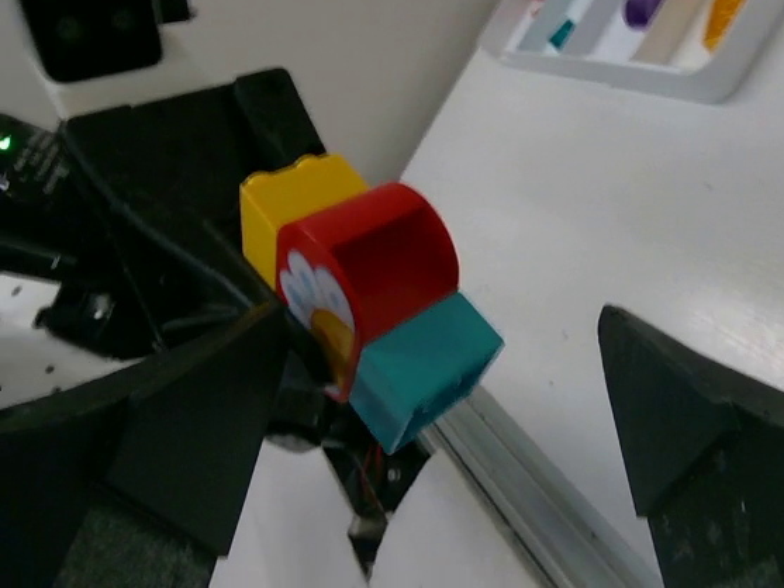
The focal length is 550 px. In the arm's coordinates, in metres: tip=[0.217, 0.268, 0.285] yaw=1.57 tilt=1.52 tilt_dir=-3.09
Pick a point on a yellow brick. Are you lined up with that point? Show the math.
Yellow brick: pixel (279, 197)
Spot straight below the gripper: (440, 317)
Gap right in the picture ≈ -0.018 m
Gap up in the picture ≈ 0.026 m
Picture right, in the arm's axes = (cos(yaw), sin(yaw)) = (cos(1.57), sin(1.57)) = (0.001, 1.000)
Picture up, in the arm's axes = (-sin(yaw), cos(yaw)) = (-1.000, 0.001)
Move = gap right * picture right + gap up * picture up = -0.018 * (0.001, 1.000) + 0.026 * (-1.000, 0.001) = (-0.026, -0.018) m
New position = tip + move = (0.217, 0.268) + (-0.026, -0.018) = (0.191, 0.250) m
Length of the move = sqrt((-0.026)^2 + (-0.018)^2) = 0.032 m
Lined up (within 0.02 m)? 0.032 >= 0.02, so no
